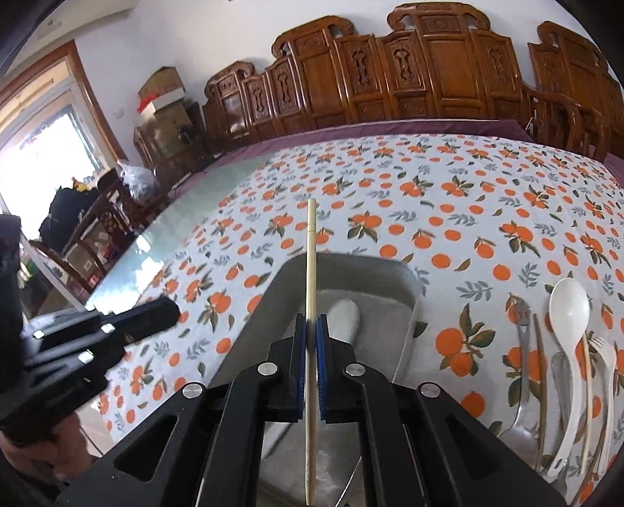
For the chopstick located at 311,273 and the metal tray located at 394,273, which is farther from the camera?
metal tray
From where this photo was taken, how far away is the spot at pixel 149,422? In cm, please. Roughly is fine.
5
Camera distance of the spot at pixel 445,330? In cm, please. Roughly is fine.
18
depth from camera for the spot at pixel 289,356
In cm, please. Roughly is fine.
9
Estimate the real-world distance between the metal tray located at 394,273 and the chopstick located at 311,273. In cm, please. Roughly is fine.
8
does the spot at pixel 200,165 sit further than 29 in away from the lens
Yes.
